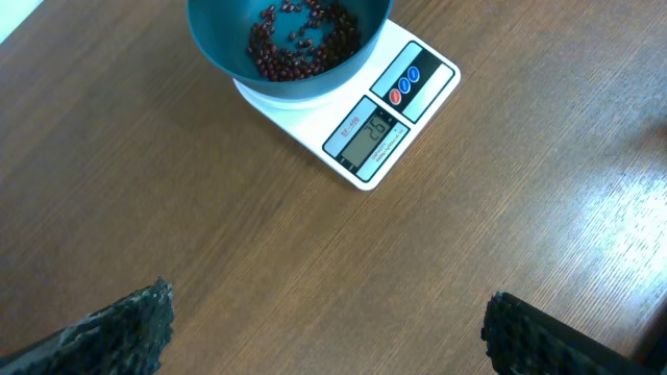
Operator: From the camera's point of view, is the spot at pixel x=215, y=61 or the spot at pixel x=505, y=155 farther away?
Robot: the spot at pixel x=505, y=155
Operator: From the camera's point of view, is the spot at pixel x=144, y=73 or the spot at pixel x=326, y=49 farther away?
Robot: the spot at pixel x=144, y=73
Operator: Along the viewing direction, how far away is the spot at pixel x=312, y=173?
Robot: 33.8 cm
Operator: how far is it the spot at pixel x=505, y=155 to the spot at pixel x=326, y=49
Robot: 19.7 cm
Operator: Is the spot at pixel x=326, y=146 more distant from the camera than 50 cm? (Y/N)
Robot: N
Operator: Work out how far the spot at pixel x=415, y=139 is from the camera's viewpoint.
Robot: 33.3 cm
